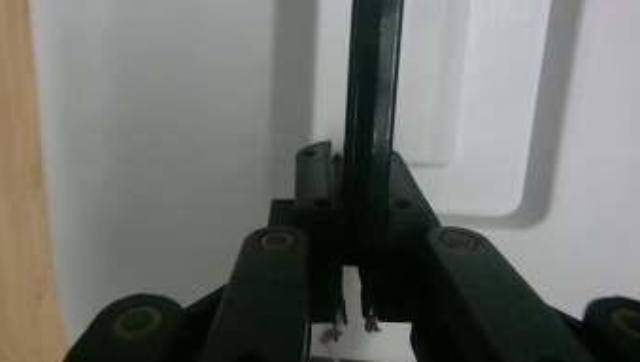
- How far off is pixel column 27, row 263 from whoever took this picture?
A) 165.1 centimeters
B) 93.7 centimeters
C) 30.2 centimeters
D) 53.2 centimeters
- C)
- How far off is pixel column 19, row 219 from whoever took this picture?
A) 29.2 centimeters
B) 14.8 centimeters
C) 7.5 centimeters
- A)
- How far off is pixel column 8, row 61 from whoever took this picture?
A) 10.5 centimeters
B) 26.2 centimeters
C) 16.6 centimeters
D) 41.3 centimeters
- B)
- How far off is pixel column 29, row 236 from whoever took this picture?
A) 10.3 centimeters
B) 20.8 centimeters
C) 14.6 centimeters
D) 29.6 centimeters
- D)
